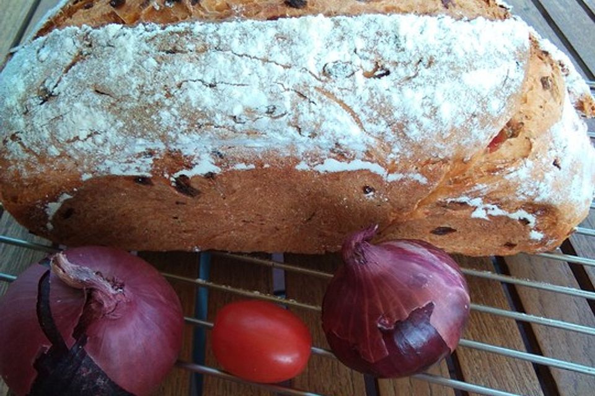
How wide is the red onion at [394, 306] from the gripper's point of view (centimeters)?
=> 5.7 cm.
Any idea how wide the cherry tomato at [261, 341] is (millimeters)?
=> 31 mm.
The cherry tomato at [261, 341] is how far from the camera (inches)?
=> 14.2 in.
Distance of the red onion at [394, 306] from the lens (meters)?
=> 0.344 m.
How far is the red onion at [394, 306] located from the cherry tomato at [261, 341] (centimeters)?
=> 5.5 cm.
